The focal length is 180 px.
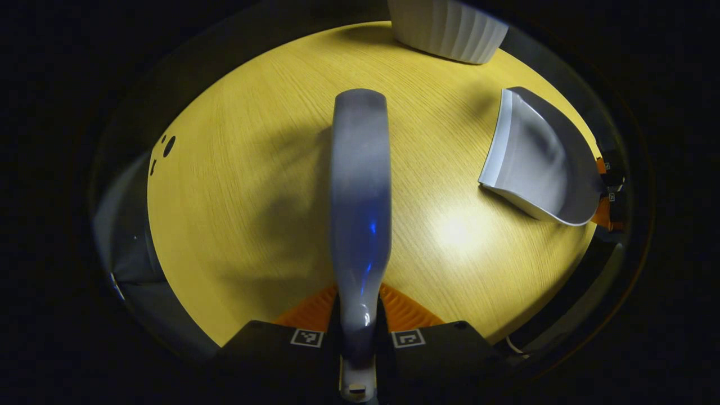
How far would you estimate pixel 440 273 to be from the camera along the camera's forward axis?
0.130 meters

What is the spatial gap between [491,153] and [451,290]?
149 mm

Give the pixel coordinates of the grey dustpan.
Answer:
(534, 163)

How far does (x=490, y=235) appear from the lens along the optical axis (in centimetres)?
12.8

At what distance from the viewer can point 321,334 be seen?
6.1 centimetres

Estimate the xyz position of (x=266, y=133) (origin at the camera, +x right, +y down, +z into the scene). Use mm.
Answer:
(-90, -79, 145)

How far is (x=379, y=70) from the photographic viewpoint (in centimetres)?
14.2

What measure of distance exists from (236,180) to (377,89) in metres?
0.171

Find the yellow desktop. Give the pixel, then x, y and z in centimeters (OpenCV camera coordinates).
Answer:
[236,214], at (-11.7, 0.9, 14.3)

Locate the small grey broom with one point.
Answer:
(360, 185)

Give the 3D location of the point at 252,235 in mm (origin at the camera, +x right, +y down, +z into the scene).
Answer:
(-96, 31, 141)

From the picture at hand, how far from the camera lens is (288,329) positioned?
0.061 metres

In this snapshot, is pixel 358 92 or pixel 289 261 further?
pixel 289 261

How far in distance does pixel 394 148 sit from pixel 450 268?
0.122 m

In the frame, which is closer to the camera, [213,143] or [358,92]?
[358,92]

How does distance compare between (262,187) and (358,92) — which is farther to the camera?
(262,187)

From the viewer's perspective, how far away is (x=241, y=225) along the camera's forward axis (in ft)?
0.467

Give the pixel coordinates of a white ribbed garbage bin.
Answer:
(450, 28)

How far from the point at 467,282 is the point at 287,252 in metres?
0.162

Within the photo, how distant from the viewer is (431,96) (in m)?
0.137

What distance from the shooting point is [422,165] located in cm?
13.5
